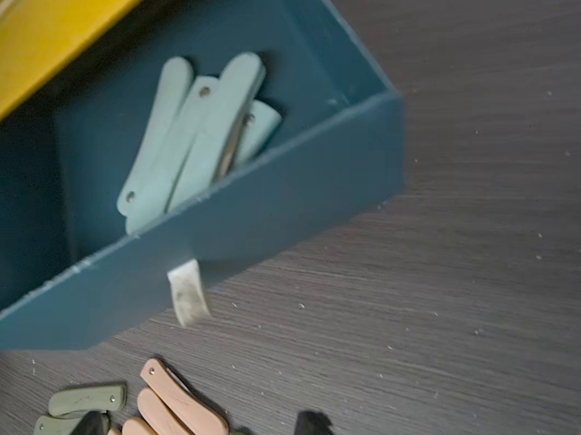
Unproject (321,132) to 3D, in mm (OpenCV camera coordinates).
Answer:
(8, -23, 112)

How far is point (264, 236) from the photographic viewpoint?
155 mm

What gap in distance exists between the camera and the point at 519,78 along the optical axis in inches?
12.86

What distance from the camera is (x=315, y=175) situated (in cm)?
13.1

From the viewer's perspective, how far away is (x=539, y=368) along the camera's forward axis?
10.27 inches

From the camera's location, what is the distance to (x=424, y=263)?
0.980 ft

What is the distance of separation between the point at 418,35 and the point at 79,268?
35.4 cm

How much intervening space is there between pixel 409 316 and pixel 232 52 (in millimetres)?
209

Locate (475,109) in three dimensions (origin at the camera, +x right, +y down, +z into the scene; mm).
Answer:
(139, -79, 328)

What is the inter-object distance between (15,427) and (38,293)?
1.230ft

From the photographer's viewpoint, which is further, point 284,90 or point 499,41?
point 499,41

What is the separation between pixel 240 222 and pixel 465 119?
0.254m

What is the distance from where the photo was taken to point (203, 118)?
0.602 feet

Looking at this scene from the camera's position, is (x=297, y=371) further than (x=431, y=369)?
Yes

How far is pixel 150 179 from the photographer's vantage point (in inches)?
7.16

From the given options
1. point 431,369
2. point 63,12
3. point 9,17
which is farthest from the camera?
point 431,369

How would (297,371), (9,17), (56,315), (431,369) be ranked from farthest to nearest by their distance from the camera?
(297,371)
(431,369)
(9,17)
(56,315)

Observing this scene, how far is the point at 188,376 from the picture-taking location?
0.322 m

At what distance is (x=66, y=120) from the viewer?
232 mm

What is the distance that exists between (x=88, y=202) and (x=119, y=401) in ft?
0.706

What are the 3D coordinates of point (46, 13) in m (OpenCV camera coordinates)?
(-0.128, -0.101, 0.170)

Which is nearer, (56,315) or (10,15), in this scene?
(56,315)

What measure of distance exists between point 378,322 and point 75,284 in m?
0.226
